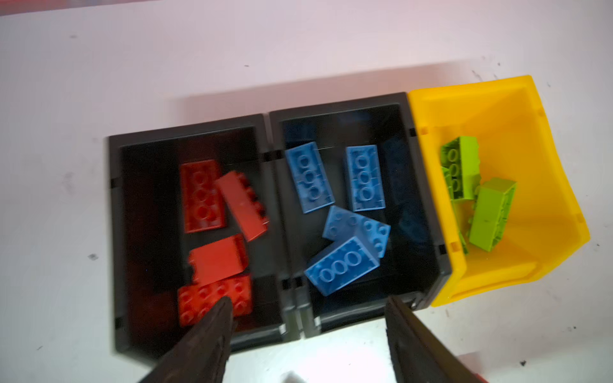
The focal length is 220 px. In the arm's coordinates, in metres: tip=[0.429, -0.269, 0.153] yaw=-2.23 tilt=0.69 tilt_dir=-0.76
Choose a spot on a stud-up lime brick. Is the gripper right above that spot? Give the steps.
Stud-up lime brick: pixel (495, 198)
Going straight down, the gripper lands at: (298, 284)
Error right in the image ≈ 0.186 m
Error up in the image ≈ 0.064 m
Image right, in the arm's axes = (cos(yaw), sin(yaw)) = (cos(-2.23), sin(-2.23)) = (-0.612, -0.790)
Image up, in the arm's axes = (-sin(yaw), cos(yaw)) = (0.790, -0.612)
Move = error right × image right + error up × image up = 0.186 × (-0.612, -0.790) + 0.064 × (0.790, -0.612) = (-0.063, -0.186) m
Target = tip + move = (0.429, -0.269) + (-0.063, -0.186) = (0.366, -0.455) m
Length of the move = √((-0.063)² + (-0.186)²) = 0.196 m
Lined up (within 0.02 m)? 0.196 ≥ 0.02, so no
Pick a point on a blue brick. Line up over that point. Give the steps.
Blue brick: pixel (367, 198)
Going straight down, the gripper lands at: (298, 284)
Error right in the image ≈ 0.074 m
Error up in the image ≈ 0.068 m
Image right, in the arm's axes = (cos(yaw), sin(yaw)) = (cos(-2.23), sin(-2.23)) = (-0.612, -0.790)
Image up, in the arm's axes = (-sin(yaw), cos(yaw)) = (0.790, -0.612)
Move = error right × image right + error up × image up = 0.074 × (-0.612, -0.790) + 0.068 × (0.790, -0.612) = (0.008, -0.100) m
Target = tip + move = (0.429, -0.269) + (0.008, -0.100) = (0.437, -0.369) m
Length of the move = √(0.008² + (-0.100)²) = 0.100 m
Already lined up (within 0.02 m)? 0.100 ≥ 0.02, so no
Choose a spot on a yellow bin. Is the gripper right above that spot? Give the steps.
Yellow bin: pixel (495, 110)
Going straight down, the gripper lands at: (298, 284)
Error right in the image ≈ 0.201 m
Error up in the image ≈ 0.150 m
Image right, in the arm's axes = (cos(yaw), sin(yaw)) = (cos(-2.23), sin(-2.23)) = (-0.612, -0.790)
Image up, in the arm's axes = (-sin(yaw), cos(yaw)) = (0.790, -0.612)
Move = error right × image right + error up × image up = 0.201 × (-0.612, -0.790) + 0.150 × (0.790, -0.612) = (-0.005, -0.251) m
Target = tip + move = (0.429, -0.269) + (-0.005, -0.251) = (0.424, -0.520) m
Length of the move = √((-0.005)² + (-0.251)²) = 0.251 m
Lined up (within 0.02 m)? 0.251 ≥ 0.02, so no
